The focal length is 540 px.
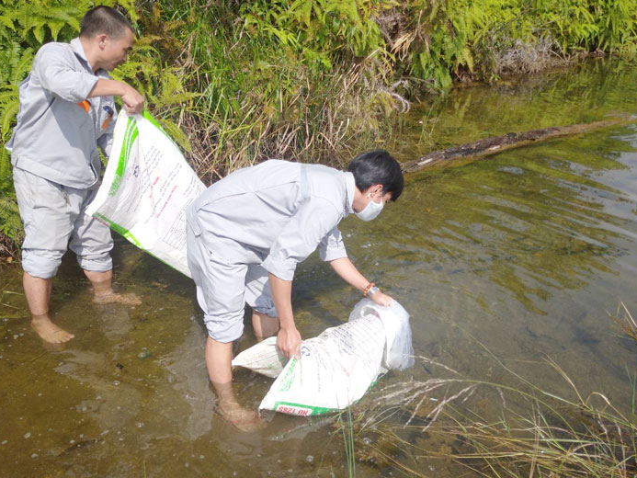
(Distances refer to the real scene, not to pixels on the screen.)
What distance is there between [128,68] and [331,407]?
3060mm

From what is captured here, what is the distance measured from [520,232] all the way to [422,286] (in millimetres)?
1342

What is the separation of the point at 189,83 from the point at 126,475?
362 centimetres

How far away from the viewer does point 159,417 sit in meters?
2.75

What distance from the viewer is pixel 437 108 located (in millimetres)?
8728

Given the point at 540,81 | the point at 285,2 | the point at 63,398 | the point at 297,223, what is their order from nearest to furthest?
the point at 297,223 < the point at 63,398 < the point at 285,2 < the point at 540,81

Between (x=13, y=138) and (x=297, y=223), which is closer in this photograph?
(x=297, y=223)

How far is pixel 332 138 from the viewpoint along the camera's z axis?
575cm

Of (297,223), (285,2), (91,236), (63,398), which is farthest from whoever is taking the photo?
(285,2)

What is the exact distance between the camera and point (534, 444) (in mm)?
2435

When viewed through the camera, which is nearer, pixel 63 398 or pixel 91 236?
pixel 63 398

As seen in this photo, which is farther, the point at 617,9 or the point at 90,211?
the point at 617,9

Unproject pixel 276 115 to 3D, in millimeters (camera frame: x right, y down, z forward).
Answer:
(-394, -1155, 5074)

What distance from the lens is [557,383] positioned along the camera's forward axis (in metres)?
3.03

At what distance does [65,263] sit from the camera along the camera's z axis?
4.07 meters

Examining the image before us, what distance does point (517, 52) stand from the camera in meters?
10.9

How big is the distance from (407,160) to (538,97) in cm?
484

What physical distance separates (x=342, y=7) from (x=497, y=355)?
12.4 feet

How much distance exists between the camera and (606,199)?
17.6 ft

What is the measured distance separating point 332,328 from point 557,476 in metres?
1.23

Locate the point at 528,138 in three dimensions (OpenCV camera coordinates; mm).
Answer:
(2624, -1260, 6722)

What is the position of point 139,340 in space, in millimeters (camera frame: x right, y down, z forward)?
(-1088, 617, 3321)

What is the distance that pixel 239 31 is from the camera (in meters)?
5.38
